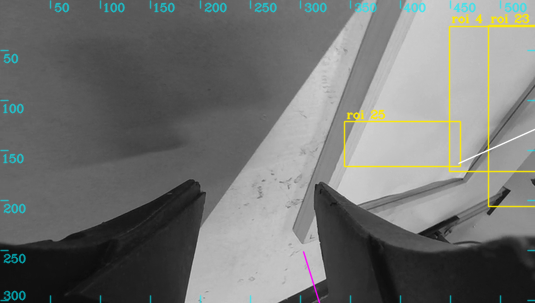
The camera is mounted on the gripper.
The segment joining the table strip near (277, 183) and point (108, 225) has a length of 0.168 meters.
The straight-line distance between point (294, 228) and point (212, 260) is 0.093 meters.
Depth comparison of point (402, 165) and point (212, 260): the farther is point (402, 165).
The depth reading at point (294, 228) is 0.297 meters.
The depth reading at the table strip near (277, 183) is 0.242 meters.
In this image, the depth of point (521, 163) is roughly 0.607 meters.
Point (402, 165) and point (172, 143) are 0.278 meters apart.
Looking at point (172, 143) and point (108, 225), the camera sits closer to point (108, 225).
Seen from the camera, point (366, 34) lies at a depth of 0.187 meters.
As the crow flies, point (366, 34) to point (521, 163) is 0.666 meters.
